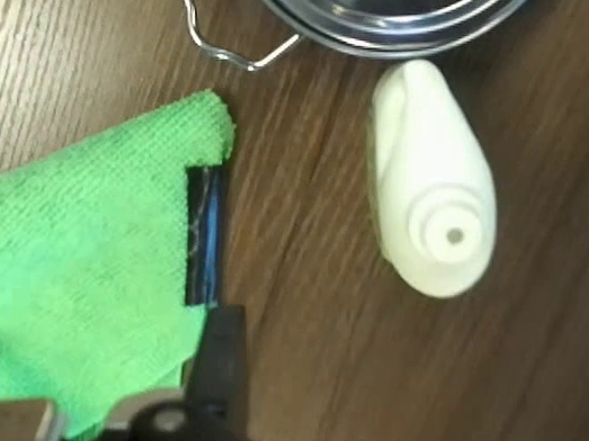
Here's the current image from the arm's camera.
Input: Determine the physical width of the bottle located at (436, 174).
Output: 3.4 centimetres
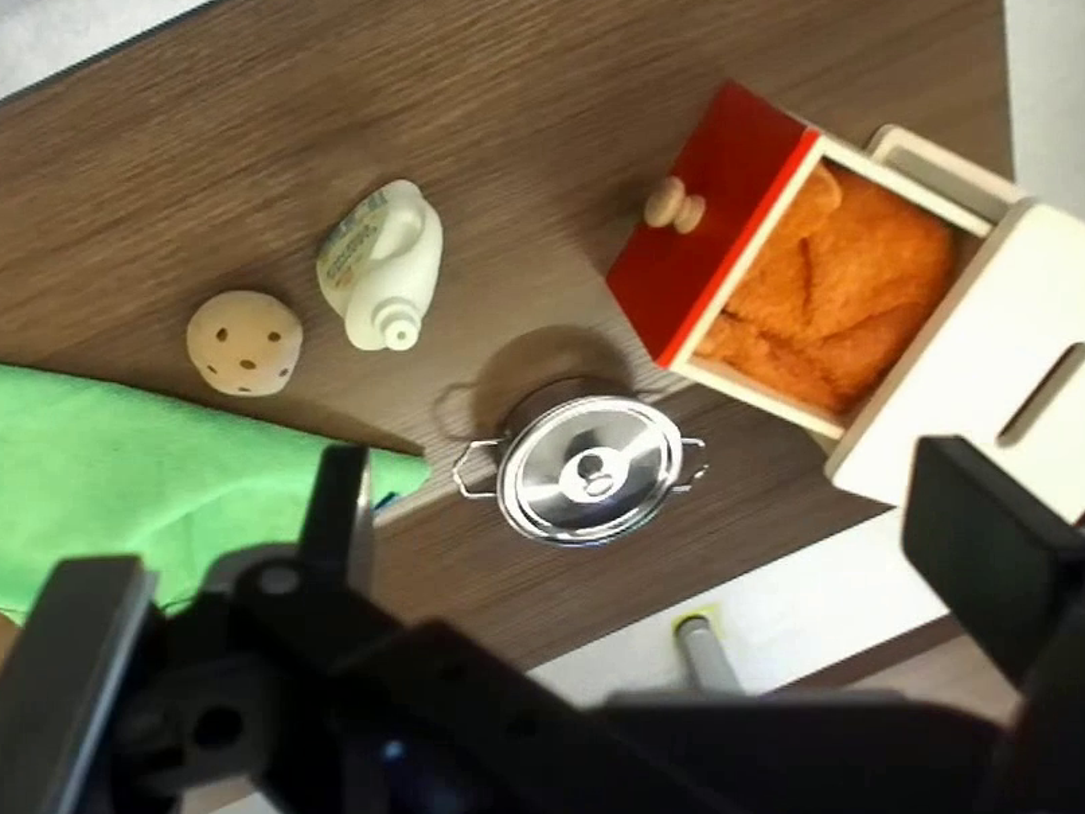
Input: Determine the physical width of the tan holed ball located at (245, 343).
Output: 5.2 centimetres
